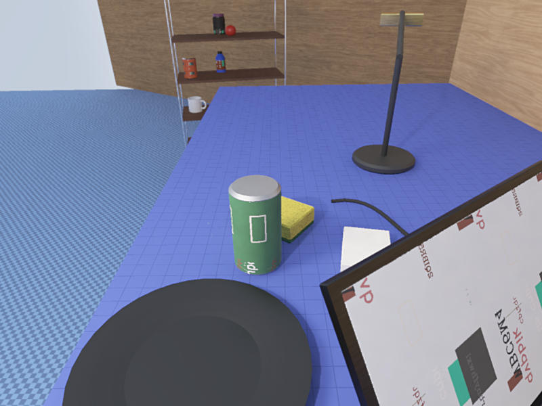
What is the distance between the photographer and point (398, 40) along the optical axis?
26.84 inches

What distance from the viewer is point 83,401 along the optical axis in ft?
1.08

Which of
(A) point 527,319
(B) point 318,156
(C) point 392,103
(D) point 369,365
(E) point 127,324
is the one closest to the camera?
(D) point 369,365

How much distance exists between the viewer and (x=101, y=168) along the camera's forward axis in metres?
2.59

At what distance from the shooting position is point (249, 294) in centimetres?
44.1

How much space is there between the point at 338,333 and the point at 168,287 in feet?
0.92

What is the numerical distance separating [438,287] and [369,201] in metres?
0.39

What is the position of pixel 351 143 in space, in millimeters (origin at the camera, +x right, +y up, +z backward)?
(200, 146, -900)

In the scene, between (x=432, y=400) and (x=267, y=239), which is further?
(x=267, y=239)

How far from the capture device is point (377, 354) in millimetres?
238

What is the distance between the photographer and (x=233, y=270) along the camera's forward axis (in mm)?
502

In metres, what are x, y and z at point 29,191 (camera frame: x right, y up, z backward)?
(-1.534, 0.075, -2.317)

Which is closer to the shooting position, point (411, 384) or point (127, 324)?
point (411, 384)

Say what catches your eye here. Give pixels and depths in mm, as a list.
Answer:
- can (256, 223): 445 mm

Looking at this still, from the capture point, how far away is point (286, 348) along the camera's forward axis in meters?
0.38

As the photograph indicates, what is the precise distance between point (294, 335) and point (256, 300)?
67mm

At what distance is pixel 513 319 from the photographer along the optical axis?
1.040 ft

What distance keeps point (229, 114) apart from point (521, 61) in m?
0.85
